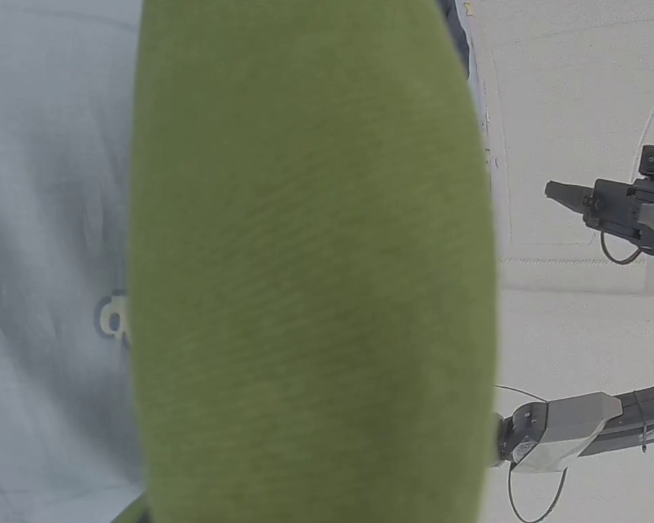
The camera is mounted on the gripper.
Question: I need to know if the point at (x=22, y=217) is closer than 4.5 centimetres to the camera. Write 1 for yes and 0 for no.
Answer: 0

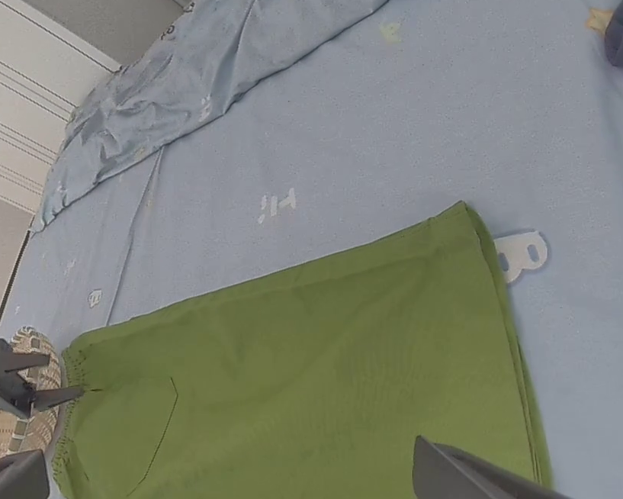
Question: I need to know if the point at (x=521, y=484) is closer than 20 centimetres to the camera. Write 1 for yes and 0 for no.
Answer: 1

